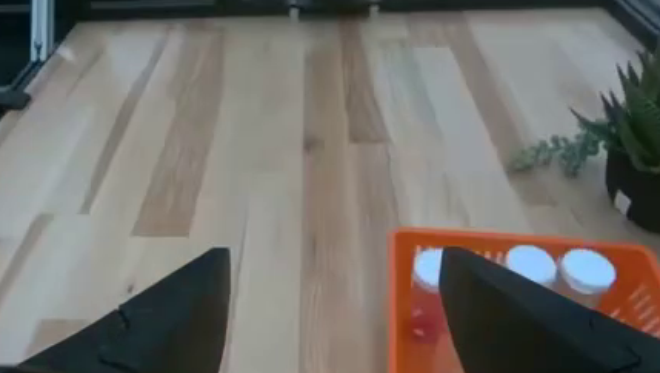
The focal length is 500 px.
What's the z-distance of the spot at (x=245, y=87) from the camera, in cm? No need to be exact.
54 cm from the camera.
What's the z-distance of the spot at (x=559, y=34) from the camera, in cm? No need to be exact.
64 cm from the camera.
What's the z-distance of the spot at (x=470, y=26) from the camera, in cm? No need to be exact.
65 cm from the camera.
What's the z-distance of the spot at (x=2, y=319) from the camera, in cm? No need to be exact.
32 cm from the camera.
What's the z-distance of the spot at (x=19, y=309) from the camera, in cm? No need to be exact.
33 cm from the camera.
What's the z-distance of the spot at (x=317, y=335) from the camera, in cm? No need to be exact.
32 cm from the camera.
